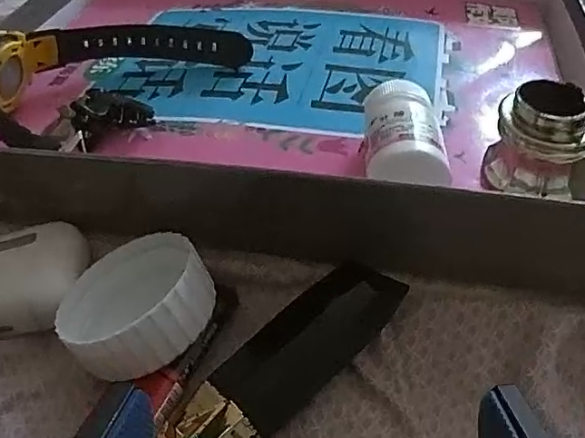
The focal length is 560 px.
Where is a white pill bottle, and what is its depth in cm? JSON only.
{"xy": [403, 130], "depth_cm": 17.4}
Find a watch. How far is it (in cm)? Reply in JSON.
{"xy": [4, 60], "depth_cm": 22.2}
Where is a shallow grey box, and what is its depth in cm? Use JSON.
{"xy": [574, 248], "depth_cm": 15.6}
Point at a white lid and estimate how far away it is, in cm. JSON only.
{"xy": [141, 306], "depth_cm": 15.6}
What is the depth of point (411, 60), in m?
0.258
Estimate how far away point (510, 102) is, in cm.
18.3
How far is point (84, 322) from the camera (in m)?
0.157
